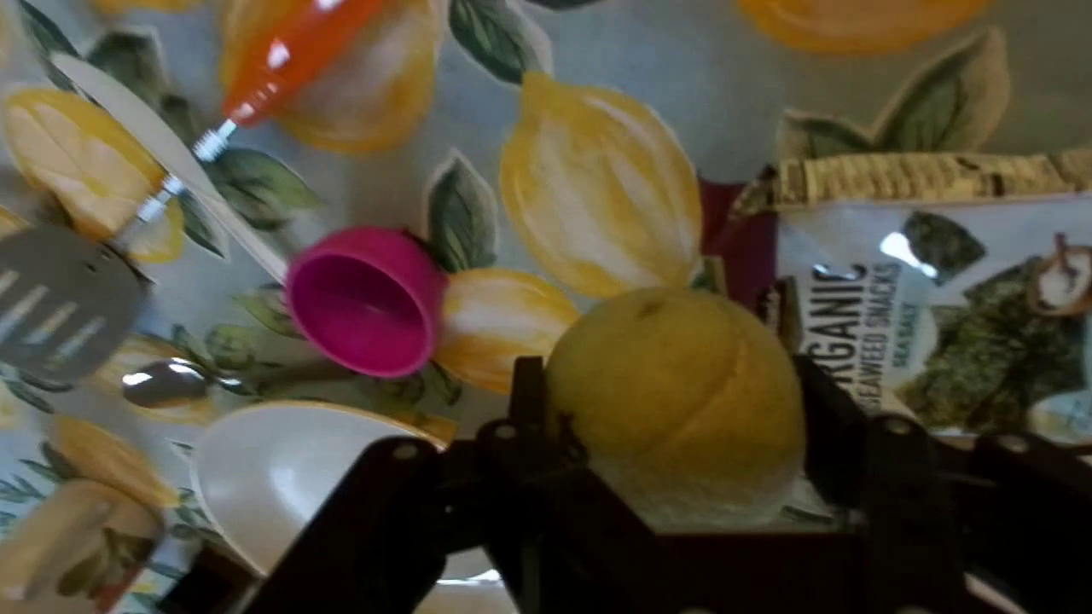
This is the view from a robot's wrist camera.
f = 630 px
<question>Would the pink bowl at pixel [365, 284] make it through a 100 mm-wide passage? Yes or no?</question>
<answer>yes</answer>
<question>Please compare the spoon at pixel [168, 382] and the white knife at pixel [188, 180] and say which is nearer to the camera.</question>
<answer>The white knife, it seems.</answer>
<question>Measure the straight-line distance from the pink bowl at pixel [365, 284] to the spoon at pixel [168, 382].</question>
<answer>That's roughly 14.9 cm.</answer>
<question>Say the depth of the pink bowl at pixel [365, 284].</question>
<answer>Somewhere near 25.5 cm.</answer>
